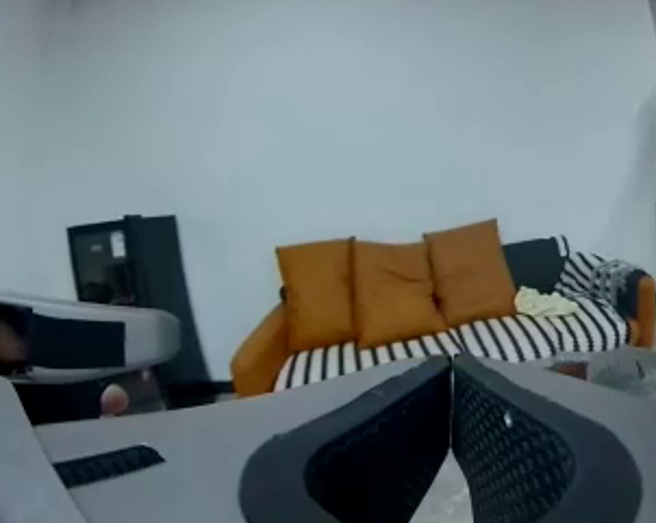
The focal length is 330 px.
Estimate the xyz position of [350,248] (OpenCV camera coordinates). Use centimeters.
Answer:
(10.7, -6.1, 161.5)

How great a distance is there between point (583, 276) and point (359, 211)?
47.27 inches

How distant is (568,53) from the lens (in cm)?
129.4

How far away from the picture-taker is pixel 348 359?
4.411 ft

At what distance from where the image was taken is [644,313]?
3.058 feet

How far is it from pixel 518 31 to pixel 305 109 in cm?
129.2

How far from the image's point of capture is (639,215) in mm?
1413

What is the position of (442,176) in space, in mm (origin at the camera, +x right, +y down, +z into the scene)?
(569, -431, 1565)

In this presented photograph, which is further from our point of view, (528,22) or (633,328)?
(528,22)

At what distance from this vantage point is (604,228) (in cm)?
147.3

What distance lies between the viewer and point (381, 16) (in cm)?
144.6

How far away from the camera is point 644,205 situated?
4.571 ft

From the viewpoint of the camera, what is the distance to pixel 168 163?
1.770 meters

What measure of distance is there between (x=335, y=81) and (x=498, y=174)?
3.291 feet

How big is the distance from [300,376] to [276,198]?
2.845ft

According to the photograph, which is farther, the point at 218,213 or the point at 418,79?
the point at 218,213

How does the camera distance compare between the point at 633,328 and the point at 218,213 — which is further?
the point at 218,213

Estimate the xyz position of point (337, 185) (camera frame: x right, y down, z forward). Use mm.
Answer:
(39, -379, 1653)

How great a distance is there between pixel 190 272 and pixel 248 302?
359mm

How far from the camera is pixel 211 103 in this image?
65.96 inches

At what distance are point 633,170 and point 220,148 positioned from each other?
2.449m
